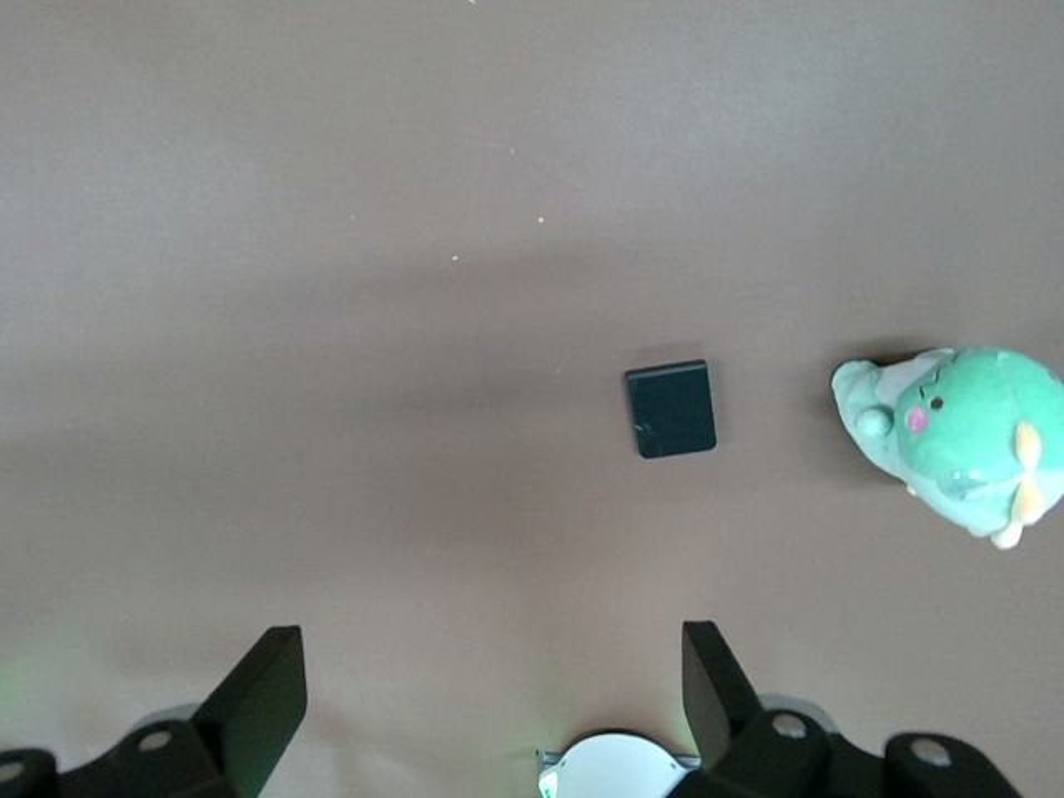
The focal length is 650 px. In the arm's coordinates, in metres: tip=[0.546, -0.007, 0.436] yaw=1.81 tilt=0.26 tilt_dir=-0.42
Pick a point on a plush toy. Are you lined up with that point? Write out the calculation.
Plush toy: at (955, 441)
Spot straight below the gripper: (595, 315)
Error right in the image: about 0.238 m
Error up in the image: about -0.047 m
Image right, in the arm's axes = (cos(yaw), sin(yaw)) = (cos(1.81), sin(1.81)) = (-0.237, 0.972)
Image up, in the arm's axes = (-sin(yaw), cos(yaw)) = (-0.972, -0.237)
Move = error right * image right + error up * image up = 0.238 * (-0.237, 0.972) + (-0.047) * (-0.972, -0.237) = (-0.011, 0.242) m
New position = tip + move = (0.546, -0.007) + (-0.011, 0.242) = (0.535, 0.235) m
Length of the move = sqrt((-0.011)^2 + 0.242^2) = 0.242 m
Lined up (within 0.02 m)? 0.242 >= 0.02, so no
